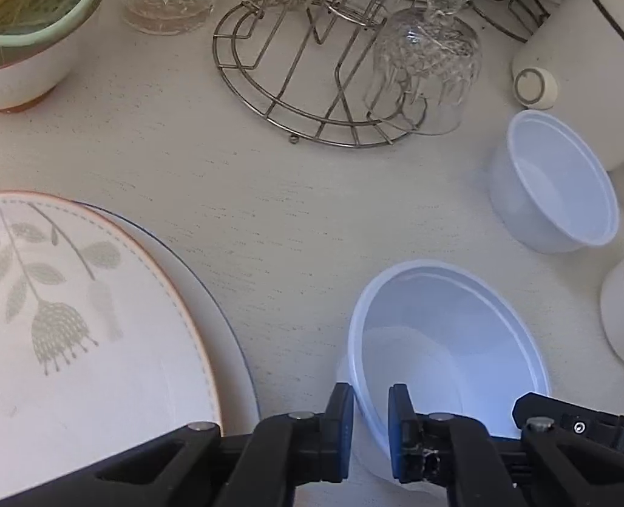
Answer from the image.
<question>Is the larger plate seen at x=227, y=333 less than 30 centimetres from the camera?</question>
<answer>yep</answer>
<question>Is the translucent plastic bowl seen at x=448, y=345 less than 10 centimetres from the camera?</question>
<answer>nope</answer>
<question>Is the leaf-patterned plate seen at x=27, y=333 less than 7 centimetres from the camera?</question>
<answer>nope</answer>
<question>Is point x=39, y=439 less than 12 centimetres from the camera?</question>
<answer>nope</answer>
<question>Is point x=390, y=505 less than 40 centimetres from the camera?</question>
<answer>yep</answer>
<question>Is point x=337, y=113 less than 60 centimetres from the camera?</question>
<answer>yep</answer>
